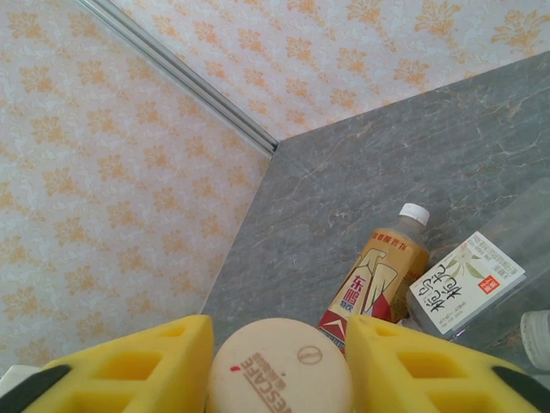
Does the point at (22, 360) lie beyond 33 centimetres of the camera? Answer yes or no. Yes.
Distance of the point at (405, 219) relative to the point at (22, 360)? About 66.7 centimetres.
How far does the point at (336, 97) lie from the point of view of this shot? About 63.6 centimetres.
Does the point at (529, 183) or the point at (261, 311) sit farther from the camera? The point at (261, 311).
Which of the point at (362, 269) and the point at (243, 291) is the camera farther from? The point at (243, 291).
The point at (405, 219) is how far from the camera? About 36.3 centimetres.
